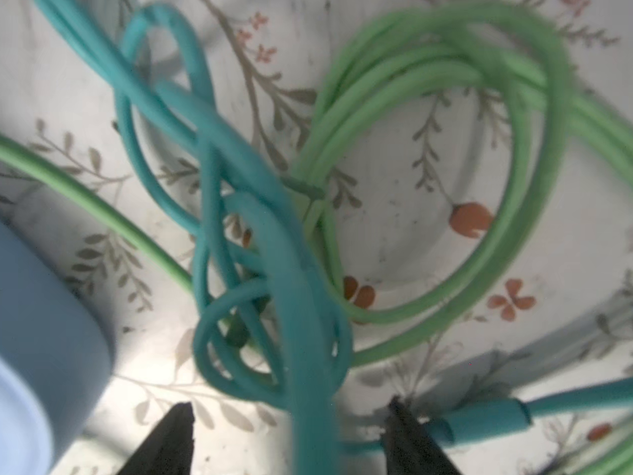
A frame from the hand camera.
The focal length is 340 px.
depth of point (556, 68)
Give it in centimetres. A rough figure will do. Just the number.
8
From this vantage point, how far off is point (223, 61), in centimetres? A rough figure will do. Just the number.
8
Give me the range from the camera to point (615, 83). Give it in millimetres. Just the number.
84
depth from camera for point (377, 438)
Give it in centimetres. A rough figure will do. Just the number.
11
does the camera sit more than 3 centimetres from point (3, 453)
Yes.
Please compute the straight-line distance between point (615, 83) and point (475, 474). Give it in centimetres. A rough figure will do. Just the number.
12
